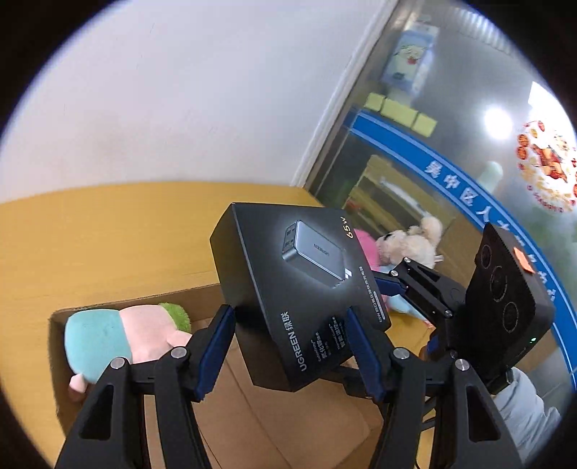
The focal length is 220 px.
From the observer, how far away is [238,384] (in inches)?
10.66

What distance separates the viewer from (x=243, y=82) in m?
0.450

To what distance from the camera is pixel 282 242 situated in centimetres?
11.7

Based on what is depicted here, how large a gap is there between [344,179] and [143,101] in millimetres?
728

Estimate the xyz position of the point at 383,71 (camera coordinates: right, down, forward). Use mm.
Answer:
(358, -674, 575)

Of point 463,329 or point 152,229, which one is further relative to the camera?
point 152,229

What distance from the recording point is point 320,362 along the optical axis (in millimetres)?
103

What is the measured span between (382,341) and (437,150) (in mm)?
735

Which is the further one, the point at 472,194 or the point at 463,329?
the point at 472,194

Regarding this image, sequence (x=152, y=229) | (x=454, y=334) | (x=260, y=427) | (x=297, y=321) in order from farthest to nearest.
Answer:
(x=152, y=229) > (x=260, y=427) > (x=454, y=334) > (x=297, y=321)

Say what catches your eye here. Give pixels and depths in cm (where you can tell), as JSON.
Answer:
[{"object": "yellow round table", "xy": [90, 253]}, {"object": "beige plush", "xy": [415, 242], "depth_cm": 51.2}, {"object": "pink plush", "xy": [364, 245]}, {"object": "black charger box", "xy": [299, 274], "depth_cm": 11.6}, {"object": "open cardboard carton", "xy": [289, 415], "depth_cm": 25.8}]

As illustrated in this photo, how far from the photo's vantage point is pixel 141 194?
0.478 metres

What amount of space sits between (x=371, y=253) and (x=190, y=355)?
1.620 ft

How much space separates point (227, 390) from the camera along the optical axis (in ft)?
0.843

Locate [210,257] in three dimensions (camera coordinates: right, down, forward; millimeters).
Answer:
(-162, 16, 438)

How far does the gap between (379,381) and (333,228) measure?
10.1cm

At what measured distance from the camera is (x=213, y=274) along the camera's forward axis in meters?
0.316

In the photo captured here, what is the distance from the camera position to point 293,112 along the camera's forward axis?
24.10 inches
